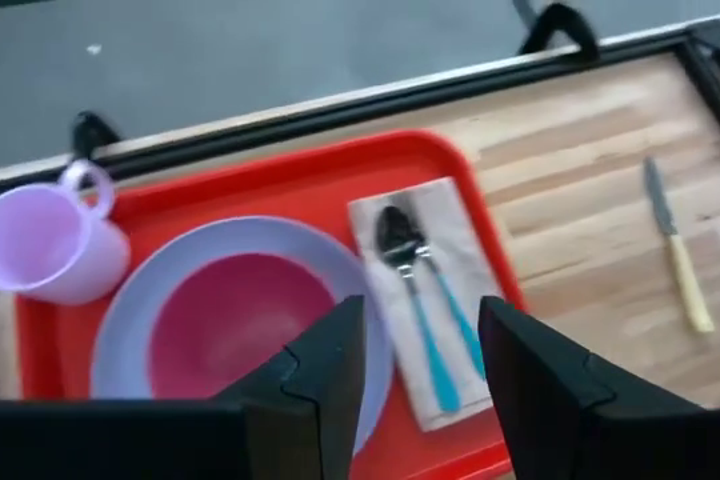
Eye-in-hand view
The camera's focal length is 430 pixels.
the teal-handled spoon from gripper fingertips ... 33.6 centimeters.
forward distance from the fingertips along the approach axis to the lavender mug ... 26.8 centimeters.
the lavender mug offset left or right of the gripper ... 32.9 centimeters to the left.
